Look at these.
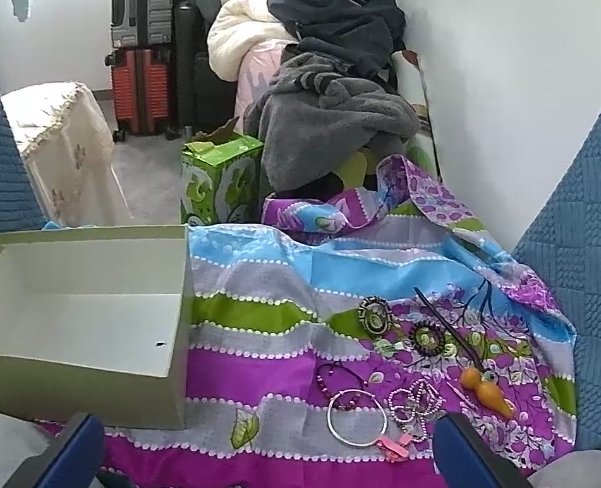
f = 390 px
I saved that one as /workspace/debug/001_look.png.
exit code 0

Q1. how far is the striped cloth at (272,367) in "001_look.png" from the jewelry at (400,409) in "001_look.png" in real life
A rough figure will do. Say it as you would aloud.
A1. Fifteen centimetres.

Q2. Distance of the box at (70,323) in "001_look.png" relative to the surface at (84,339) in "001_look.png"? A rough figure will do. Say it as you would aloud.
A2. Three centimetres.

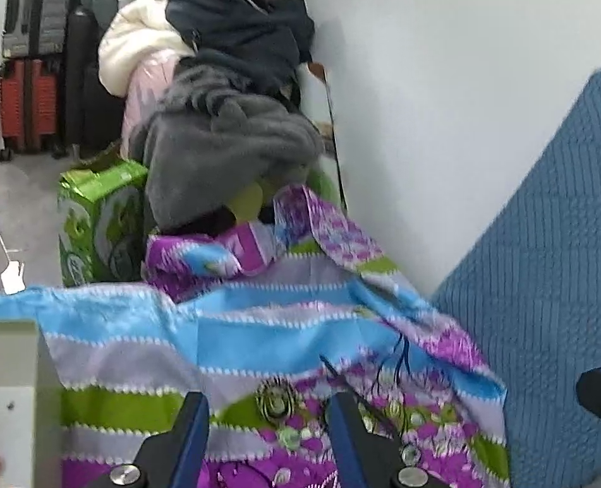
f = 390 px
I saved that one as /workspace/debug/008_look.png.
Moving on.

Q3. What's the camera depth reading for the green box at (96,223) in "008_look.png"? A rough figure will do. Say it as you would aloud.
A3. Seventy-one centimetres.

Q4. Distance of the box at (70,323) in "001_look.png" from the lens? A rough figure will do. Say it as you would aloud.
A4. Forty centimetres.

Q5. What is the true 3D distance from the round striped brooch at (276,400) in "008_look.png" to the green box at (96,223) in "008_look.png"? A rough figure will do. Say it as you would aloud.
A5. Fifty-four centimetres.

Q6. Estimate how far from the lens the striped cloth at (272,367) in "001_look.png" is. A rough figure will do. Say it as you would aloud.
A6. Forty centimetres.

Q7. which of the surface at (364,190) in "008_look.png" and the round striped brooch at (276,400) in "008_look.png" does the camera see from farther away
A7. The surface at (364,190) in "008_look.png".

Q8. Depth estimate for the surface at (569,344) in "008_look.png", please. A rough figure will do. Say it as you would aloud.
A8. Thirty-six centimetres.

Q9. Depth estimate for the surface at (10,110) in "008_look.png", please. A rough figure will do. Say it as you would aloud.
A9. One hundred fifteen centimetres.

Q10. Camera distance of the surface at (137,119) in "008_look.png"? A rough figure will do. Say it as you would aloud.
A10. Ninety-six centimetres.

